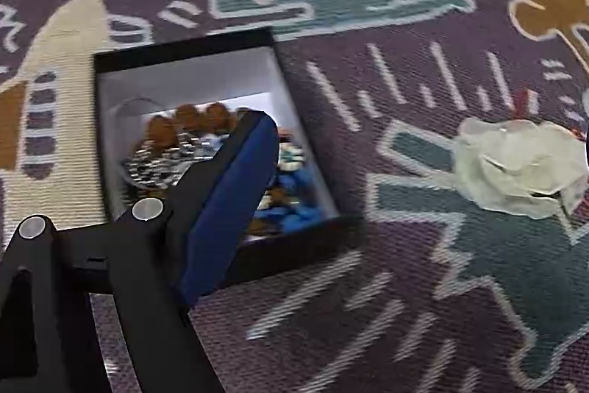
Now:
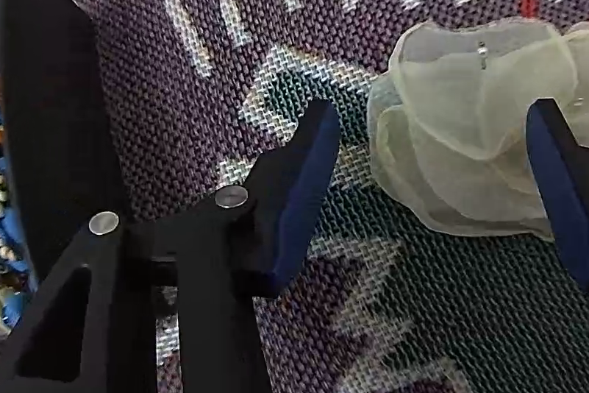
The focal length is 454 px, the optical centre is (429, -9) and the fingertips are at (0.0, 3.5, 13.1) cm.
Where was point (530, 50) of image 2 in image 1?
[528, 132]
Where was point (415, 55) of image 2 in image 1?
[470, 131]
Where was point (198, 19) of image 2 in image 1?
[347, 101]
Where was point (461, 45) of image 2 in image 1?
[492, 128]
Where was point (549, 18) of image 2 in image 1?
[531, 120]
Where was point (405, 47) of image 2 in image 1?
[465, 127]
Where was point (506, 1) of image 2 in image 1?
[508, 111]
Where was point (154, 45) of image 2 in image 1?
[320, 111]
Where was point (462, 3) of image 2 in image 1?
[487, 110]
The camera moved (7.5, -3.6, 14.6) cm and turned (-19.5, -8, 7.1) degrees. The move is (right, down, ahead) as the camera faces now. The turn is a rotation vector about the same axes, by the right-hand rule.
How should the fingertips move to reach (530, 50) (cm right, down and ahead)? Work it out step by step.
Same point in image 1: (528, 132)
Lens distortion: too large to triangulate
Estimated depth ~ 13.7 cm
Right of the camera = (x - centre x) * depth / focal length = (530 - 429) * 13.7 / 454 = 3.0 cm
Down from the camera = (y - centre y) * depth / focal length = (50 - (-9)) * 13.7 / 454 = 1.8 cm
From the fingertips = (right, down, depth) - fingertips = (3.0, 1.8, 13.7) - (0.0, 3.5, 13.1) = (3.0, -1.7, 0.6) cm
Between the fingers? maybe
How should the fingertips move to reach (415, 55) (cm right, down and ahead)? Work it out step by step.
Same point in image 1: (470, 131)
Lens distortion: small
Without the rotation = (470, 131) rotated by (19.5, 8, -7.1) degrees = (540, -36)
Disparity in x = 540 - 415 = 125 px
Pixels from centre = 540 - 429 = 111 px
Depth = (focal length * move right - pixels from centre * move ahead) / disparity = (454 * 7.5 - 111 * 14.6) / 125 = (3405 - 1620.6) / 125 = 1784.4 / 125 = 14.3 cm
Right of the camera = (x - centre x) * depth / focal length = (415 - 429) * 14.3 / 454 = -0.4 cm
Down from the camera = (y - centre y) * depth / focal length = (55 - (-9)) * 14.3 / 454 = 2.0 cm
From the fingertips = (right, down, depth) - fingertips = (-0.4, 2.0, 14.3) - (0.0, 3.5, 13.1) = (-0.4, -1.5, 1.2) cm
Between the fingers? maybe
